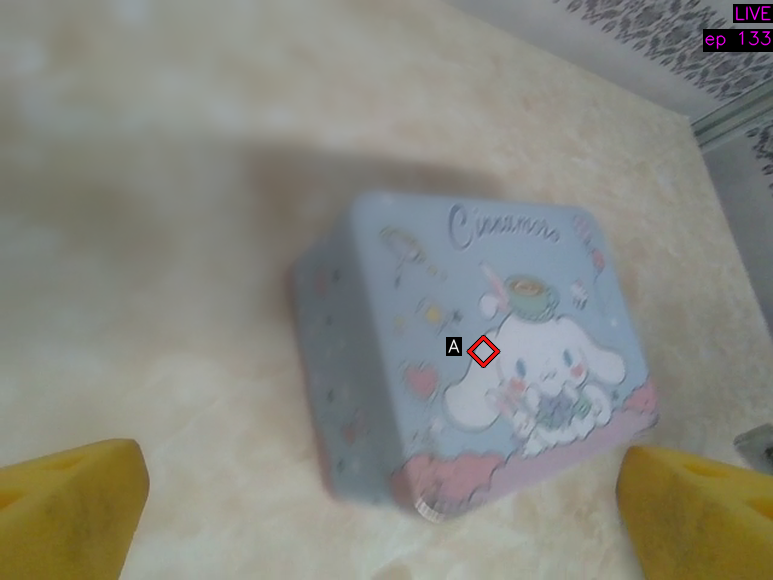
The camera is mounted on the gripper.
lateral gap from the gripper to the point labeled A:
Right by 43 millimeters.
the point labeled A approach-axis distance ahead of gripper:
101 millimeters.
